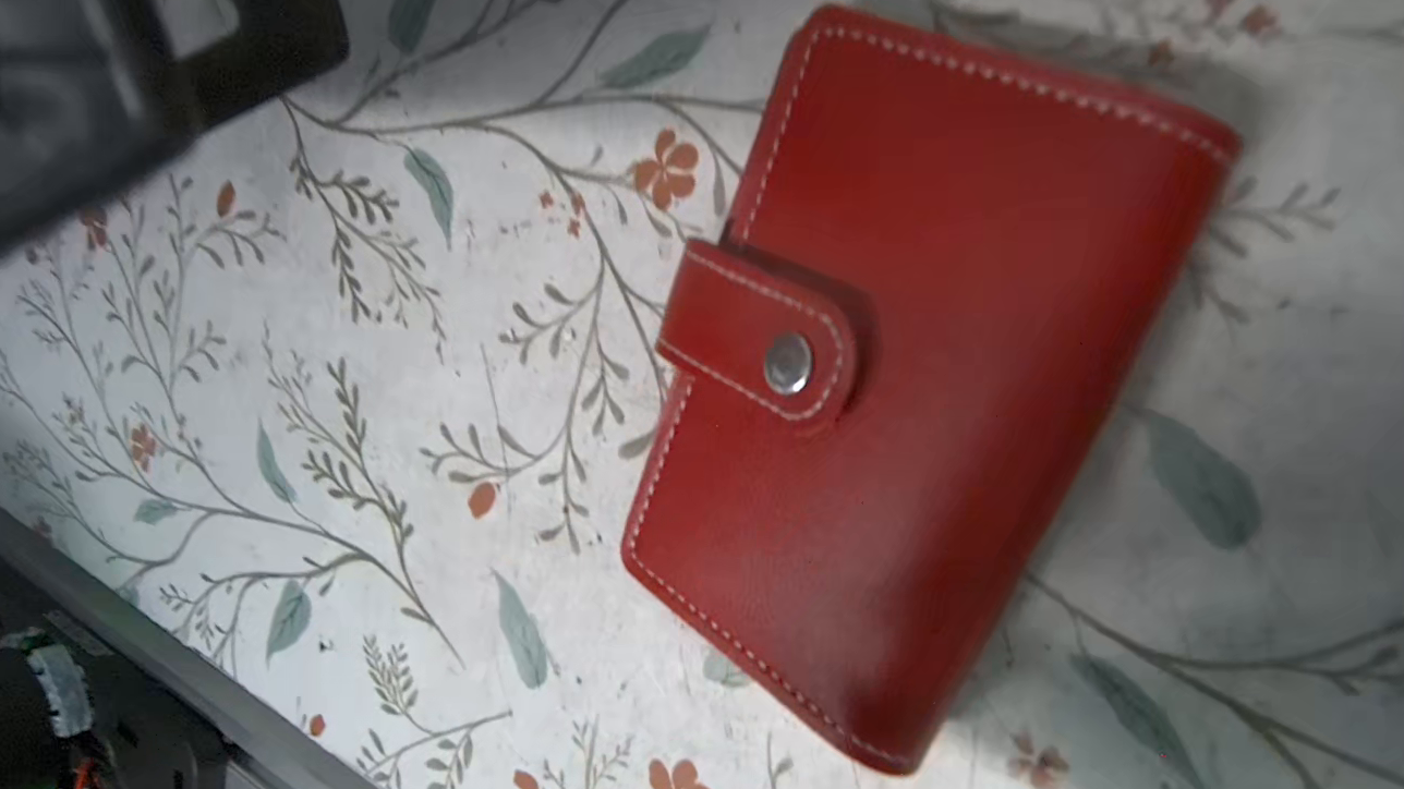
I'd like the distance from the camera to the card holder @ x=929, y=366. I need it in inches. 4 in.
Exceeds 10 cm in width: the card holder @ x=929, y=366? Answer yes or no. No.
